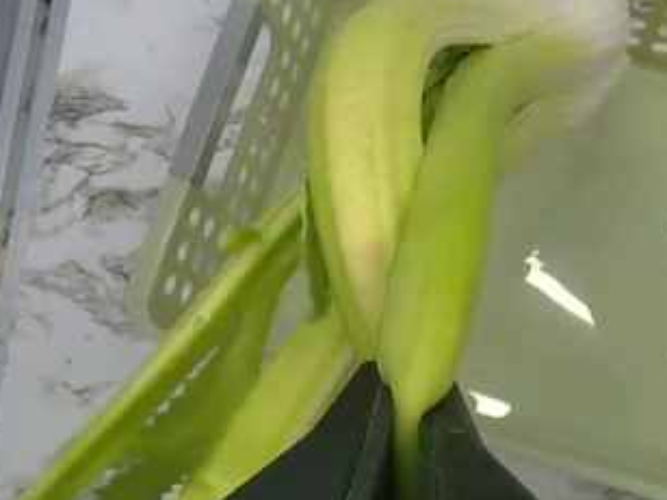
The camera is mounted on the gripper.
Please verify whether the lens is less than 7 in from the spot at (561, 336).
No.
Tell me the distance from the viewpoint to the spot at (620, 466).
14.4 in.
what is distance between the spot at (572, 488) and the spot at (512, 176)
5.9 in.
Along the viewing direction, how far away is the spot at (167, 102)?
17.8 in.
